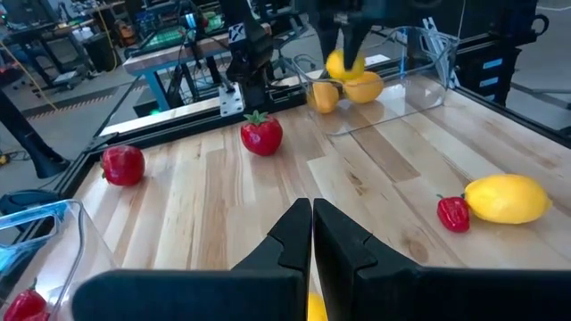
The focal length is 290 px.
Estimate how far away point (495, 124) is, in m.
0.43
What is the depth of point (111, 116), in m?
3.15
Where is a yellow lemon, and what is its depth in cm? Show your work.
Pixel: (363, 88)
Opposite edges: (347, 97), (381, 79)
Size in pixels = sqrt((381 - 347)**2 + (97 - 79)**2) = 38 px
Physical size ~ 6.9 cm
Depth = focal length * physical size / size in pixels = 290 * 6.9 / 38 = 52.7 cm
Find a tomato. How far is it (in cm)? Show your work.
Pixel: (260, 130)
Opposite edges: (242, 127), (281, 139)
Size in pixels = sqrt((281 - 242)**2 + (139 - 127)**2) = 41 px
Physical size ~ 6.6 cm
Depth = focal length * physical size / size in pixels = 290 * 6.6 / 41 = 46.7 cm
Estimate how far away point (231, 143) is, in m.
0.55
